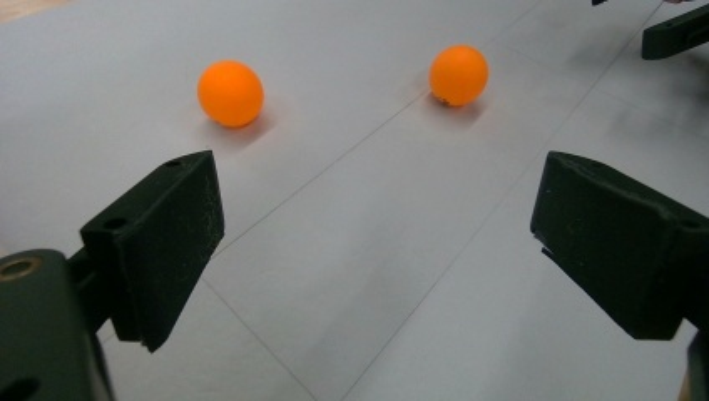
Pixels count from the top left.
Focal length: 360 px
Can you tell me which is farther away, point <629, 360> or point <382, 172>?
Point <382, 172>
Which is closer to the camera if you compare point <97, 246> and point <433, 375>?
Point <97, 246>
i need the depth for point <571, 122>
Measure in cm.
26.3 centimeters
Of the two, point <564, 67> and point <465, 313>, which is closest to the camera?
Point <465, 313>
